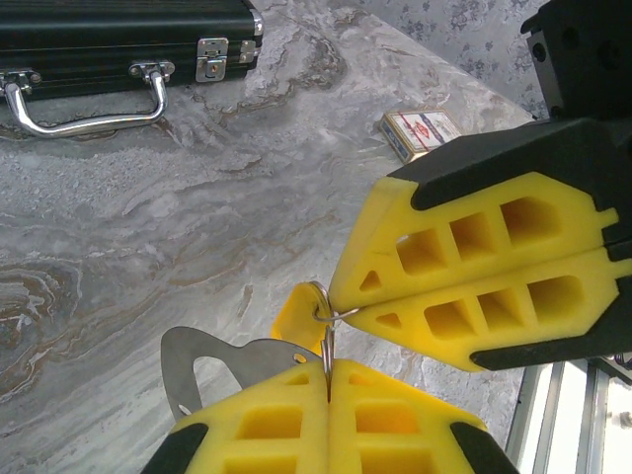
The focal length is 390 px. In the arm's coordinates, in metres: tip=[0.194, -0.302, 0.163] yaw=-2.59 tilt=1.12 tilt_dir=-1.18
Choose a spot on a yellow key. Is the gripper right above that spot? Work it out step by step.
Yellow key: pixel (296, 318)
Going straight down, the gripper lands at: (243, 461)
Gap right in the image ≈ -0.005 m, ignoring height (the point only appears right of the landing spot because of the viewpoint)
Gap up in the image ≈ 0.023 m
Image right, in the arm's axes = (cos(yaw), sin(yaw)) = (cos(-2.59), sin(-2.59)) = (-0.852, -0.524)
Image up, in the arm's axes = (-sin(yaw), cos(yaw)) = (0.524, -0.852)
Move = gap right × image right + gap up × image up = -0.005 × (-0.852, -0.524) + 0.023 × (0.524, -0.852) = (0.016, -0.017) m
Goal = tip + move = (0.194, -0.302) + (0.016, -0.017) = (0.210, -0.319) m
Distance to move = √(0.016² + (-0.017)²) = 0.023 m
Lined up (within 0.02 m)? 0.023 ≥ 0.02, so no
